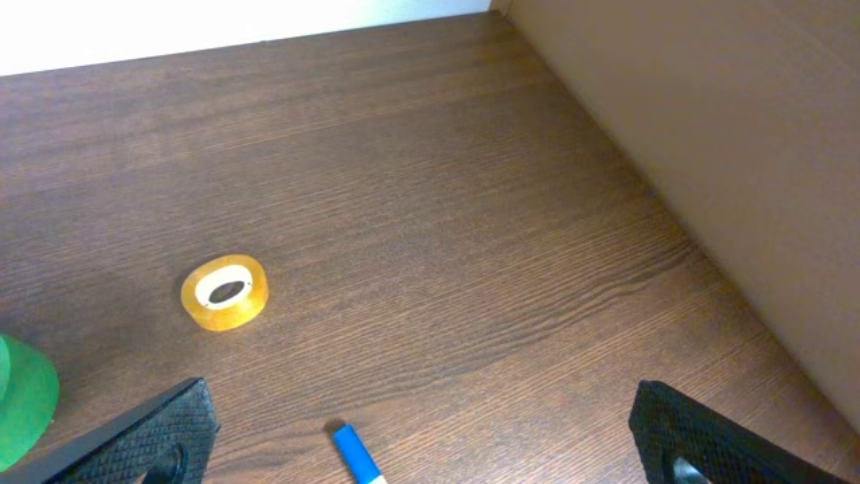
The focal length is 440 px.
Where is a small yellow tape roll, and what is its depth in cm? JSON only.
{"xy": [219, 313], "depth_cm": 31.1}
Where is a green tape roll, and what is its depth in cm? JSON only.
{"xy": [28, 374], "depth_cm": 25.8}
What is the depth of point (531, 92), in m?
0.527
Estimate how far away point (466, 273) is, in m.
0.380
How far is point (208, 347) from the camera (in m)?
0.311
